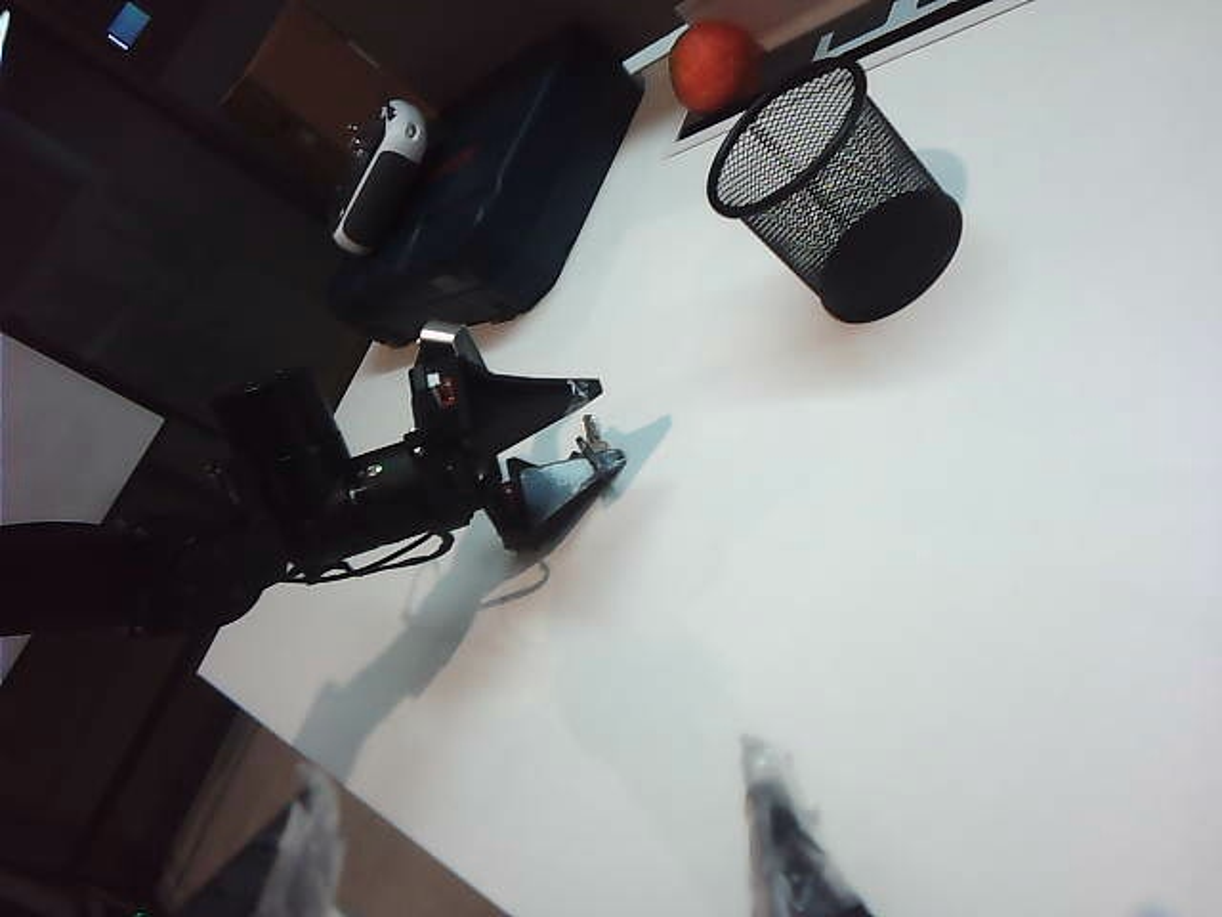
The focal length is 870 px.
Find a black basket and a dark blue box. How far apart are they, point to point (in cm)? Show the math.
Black basket: at (835, 182), depth: about 39.7 cm
Dark blue box: at (487, 191), depth: about 73.9 cm
Difference across the image: about 23.4 cm
Depth difference = 73.9 - 39.7 = 34.2 cm
Distance = sqrt(difference across the image^2 + depth difference^2) = sqrt(23.4^2 + 34.2^2) = 41.4 cm
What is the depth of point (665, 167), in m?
0.73
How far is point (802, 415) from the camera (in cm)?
45.8
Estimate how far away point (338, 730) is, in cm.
66.2
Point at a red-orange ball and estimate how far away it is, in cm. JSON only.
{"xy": [711, 63], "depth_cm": 67.4}
